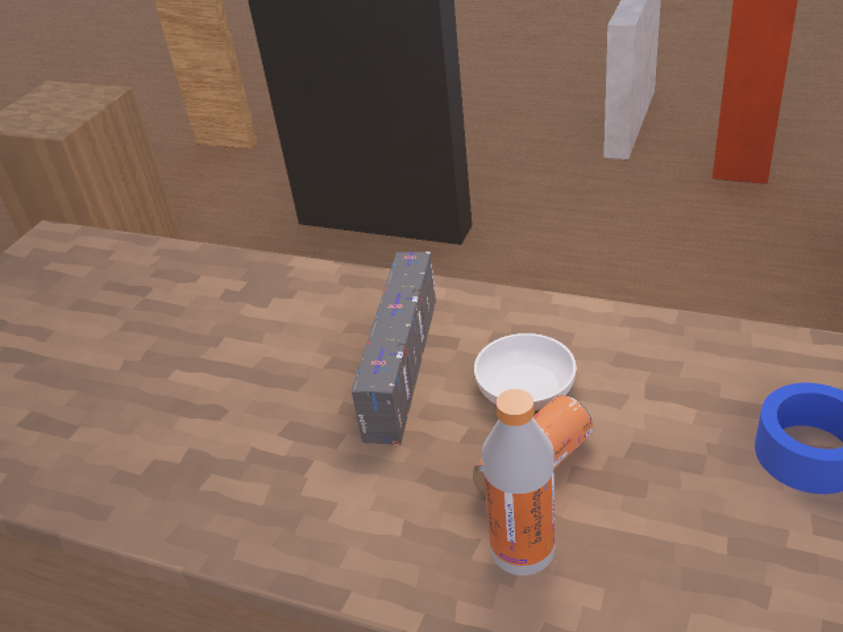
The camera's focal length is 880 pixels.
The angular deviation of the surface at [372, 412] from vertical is 0 deg.
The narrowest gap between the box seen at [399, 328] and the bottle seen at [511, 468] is 6.1in.
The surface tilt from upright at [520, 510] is 0 deg.
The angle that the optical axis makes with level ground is 39 deg.
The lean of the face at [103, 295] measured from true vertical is 90 deg.
